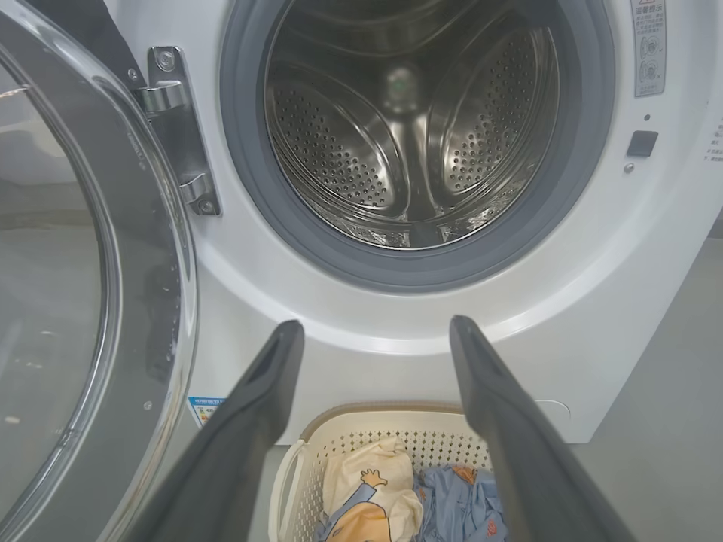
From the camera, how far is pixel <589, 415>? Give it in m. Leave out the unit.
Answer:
0.484
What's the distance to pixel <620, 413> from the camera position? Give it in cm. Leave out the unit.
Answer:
58.6
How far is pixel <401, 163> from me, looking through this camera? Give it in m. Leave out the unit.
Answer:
0.578
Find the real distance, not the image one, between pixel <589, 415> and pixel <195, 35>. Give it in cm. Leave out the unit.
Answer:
60.2
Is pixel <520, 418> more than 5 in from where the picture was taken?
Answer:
no
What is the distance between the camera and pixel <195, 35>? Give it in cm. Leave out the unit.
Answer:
26.3
